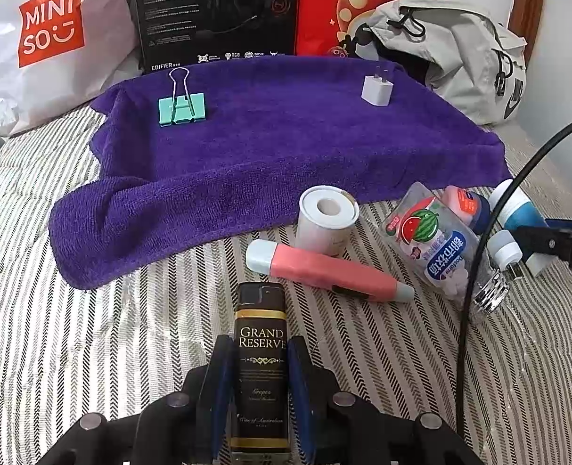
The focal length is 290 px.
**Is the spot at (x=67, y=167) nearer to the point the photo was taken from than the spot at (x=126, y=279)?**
No.

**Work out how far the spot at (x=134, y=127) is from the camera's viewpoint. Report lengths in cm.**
About 20.0 cm.

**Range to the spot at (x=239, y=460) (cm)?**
About 8.6 cm.

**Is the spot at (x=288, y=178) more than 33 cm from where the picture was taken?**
No.

